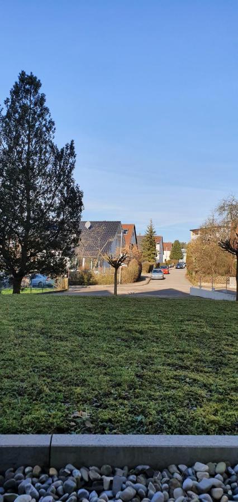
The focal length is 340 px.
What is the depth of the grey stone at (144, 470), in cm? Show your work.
Edge pixels: (135, 468), (151, 470)
Real size ≈ 9.0 cm
Apparent size = sqrt((151 - 135)^2 + (470 - 468)^2) = 16 px
Distance = focal length * real size / apparent size = 340 * 9.0 / 16 = 191.2 cm
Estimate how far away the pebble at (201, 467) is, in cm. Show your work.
Edge pixels: (193, 466), (208, 467)
Real size ≈ 8.6 cm
Apparent size = sqrt((208 - 193)^2 + (467 - 466)^2) = 15 px
Distance = focal length * real size / apparent size = 340 * 8.6 / 15 = 194.9 cm
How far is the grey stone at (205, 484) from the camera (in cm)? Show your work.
Edge pixels: (204, 478), (204, 493)
Real size ≈ 8.0 cm
Apparent size = 493 - 478 = 15 px
Distance = focal length * real size / apparent size = 340 * 8.0 / 15 = 181.3 cm
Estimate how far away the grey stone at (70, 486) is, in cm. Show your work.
Edge pixels: (69, 478), (69, 494)
Real size ≈ 8.4 cm
Apparent size = 494 - 478 = 16 px
Distance = focal length * real size / apparent size = 340 * 8.4 / 16 = 178.5 cm
